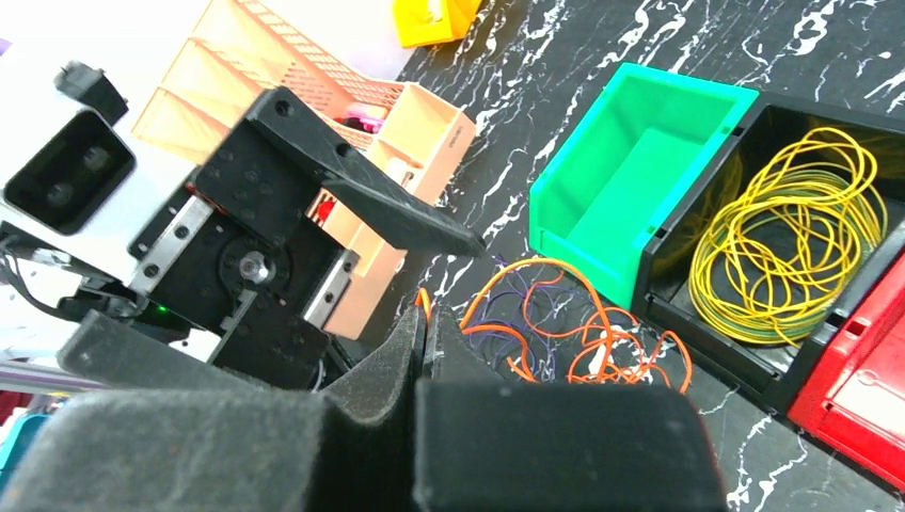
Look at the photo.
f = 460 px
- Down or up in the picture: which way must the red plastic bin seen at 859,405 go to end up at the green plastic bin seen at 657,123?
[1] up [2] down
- [1]
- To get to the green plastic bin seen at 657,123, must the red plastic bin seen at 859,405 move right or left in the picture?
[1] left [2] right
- [1]
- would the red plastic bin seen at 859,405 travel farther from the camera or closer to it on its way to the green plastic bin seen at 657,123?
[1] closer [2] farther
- [2]
